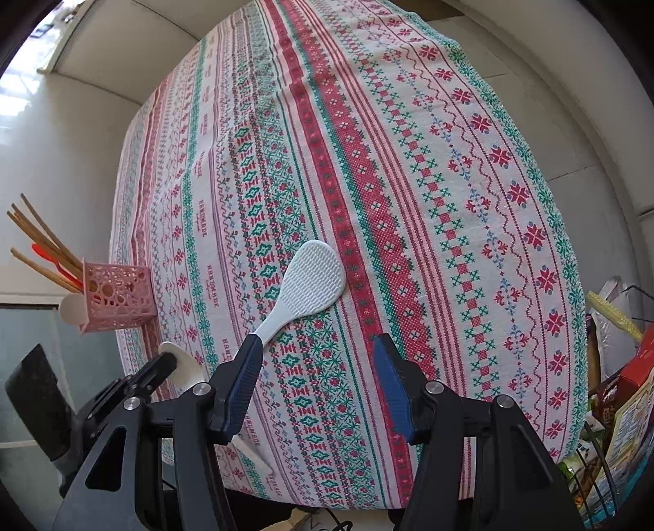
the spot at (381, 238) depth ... 16.2 centimeters
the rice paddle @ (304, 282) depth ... 18.2 centimeters
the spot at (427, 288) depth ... 14.9 centimeters
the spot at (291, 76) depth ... 20.4 centimeters
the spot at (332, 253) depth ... 17.0 centimeters
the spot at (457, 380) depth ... 13.6 centimeters
